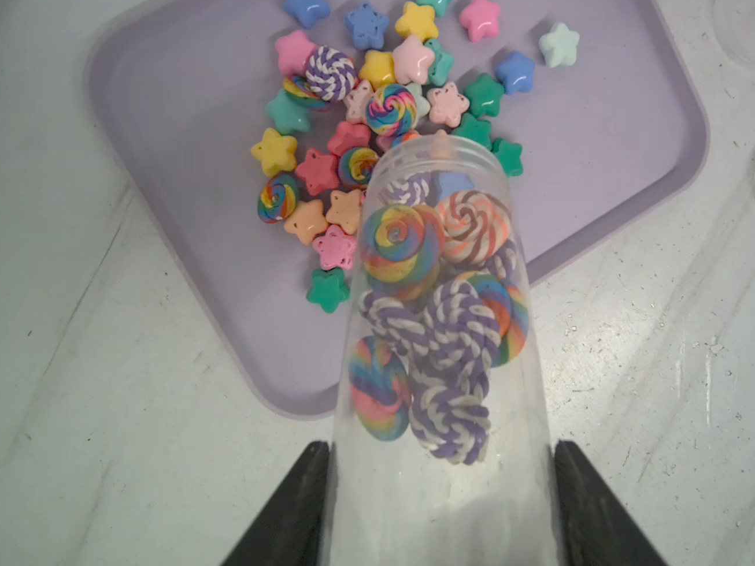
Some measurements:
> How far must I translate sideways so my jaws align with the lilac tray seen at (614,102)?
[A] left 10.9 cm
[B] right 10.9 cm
[B]
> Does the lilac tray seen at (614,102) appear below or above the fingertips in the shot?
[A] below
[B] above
[B]
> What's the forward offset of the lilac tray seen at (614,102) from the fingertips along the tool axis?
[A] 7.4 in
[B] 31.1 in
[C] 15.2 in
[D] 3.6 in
[A]
